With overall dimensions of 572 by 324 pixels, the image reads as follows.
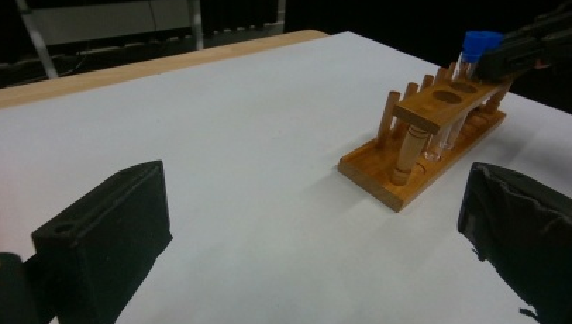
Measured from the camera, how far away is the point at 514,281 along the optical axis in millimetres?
70

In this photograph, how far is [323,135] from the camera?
0.33 meters

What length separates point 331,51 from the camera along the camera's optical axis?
53.3 centimetres

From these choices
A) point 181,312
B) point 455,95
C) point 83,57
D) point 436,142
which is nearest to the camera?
point 181,312

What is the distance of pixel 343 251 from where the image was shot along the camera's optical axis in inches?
8.61

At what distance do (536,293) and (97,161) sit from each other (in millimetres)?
300

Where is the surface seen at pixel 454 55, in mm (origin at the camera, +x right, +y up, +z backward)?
(536, 339, -971)

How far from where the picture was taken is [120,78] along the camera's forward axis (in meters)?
0.43

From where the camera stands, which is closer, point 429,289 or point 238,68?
point 429,289

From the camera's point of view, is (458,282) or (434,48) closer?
(458,282)

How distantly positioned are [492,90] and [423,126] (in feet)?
0.33

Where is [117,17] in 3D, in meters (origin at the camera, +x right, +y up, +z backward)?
(-0.854, 0.733, -1.537)

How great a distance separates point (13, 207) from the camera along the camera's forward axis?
0.22 metres

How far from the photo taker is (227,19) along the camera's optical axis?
231.6 cm

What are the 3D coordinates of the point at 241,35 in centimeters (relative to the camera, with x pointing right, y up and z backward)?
(-34.4, 97.7, -236.7)

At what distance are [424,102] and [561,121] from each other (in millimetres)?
320

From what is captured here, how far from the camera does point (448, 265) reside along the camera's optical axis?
0.712 ft

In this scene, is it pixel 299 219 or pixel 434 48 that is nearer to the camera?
pixel 299 219

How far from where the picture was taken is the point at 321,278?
0.660 feet

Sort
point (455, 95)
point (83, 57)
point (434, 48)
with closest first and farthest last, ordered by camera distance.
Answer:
point (455, 95), point (434, 48), point (83, 57)

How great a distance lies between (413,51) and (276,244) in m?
1.07

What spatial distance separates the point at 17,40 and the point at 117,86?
177.5 centimetres

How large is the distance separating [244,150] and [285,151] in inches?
1.57
